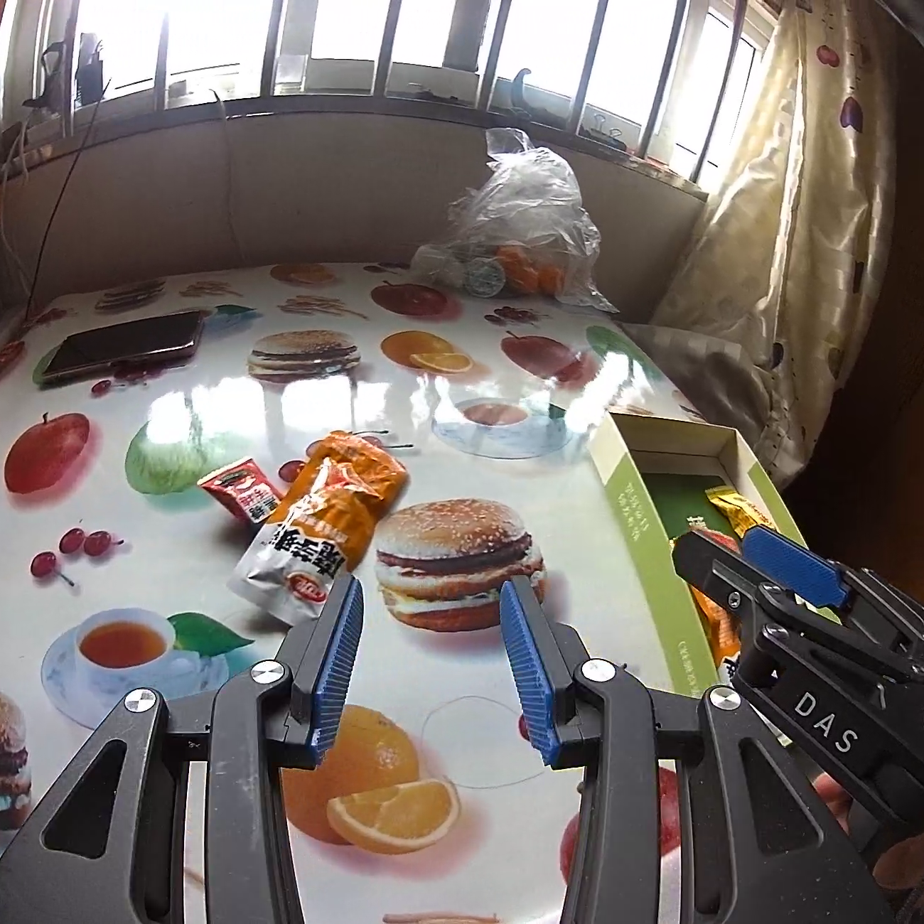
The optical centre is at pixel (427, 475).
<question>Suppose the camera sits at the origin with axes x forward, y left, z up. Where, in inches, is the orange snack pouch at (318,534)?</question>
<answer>8.5, 2.2, -1.1</answer>
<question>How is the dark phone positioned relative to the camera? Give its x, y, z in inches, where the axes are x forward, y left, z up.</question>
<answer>12.6, 9.1, 4.8</answer>
